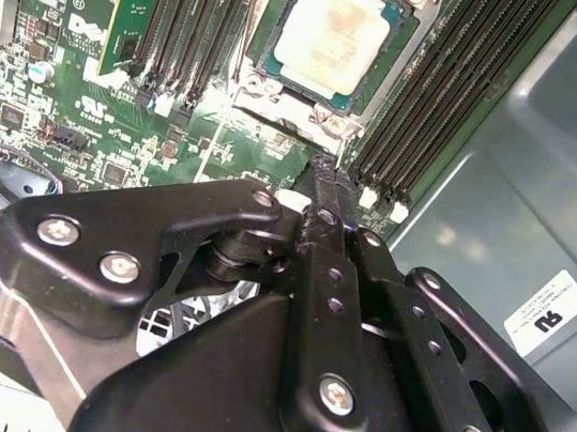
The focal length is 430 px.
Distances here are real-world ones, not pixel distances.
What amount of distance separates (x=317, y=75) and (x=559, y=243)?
0.408 feet

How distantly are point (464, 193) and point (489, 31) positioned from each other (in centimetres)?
7.7

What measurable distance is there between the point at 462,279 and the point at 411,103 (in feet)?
0.299

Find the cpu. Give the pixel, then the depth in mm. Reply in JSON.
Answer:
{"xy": [332, 31], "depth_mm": 190}

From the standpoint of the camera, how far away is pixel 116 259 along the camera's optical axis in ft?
0.231

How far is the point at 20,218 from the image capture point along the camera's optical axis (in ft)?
0.221

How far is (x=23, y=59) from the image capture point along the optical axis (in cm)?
20.9

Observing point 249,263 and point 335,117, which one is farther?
point 335,117

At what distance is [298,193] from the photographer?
156 millimetres

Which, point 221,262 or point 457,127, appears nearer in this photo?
point 221,262

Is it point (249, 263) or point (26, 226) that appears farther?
point (249, 263)

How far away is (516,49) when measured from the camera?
0.198m

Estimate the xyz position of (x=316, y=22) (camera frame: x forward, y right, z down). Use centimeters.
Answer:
(18.9, 1.2, -8.6)

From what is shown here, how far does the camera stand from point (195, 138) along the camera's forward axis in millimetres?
230

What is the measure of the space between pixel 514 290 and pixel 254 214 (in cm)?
11.2

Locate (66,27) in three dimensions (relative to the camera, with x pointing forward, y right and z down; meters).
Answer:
(0.200, -0.105, -0.090)

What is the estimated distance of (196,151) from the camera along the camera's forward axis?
0.234 m

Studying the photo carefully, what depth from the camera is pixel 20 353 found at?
0.226 ft
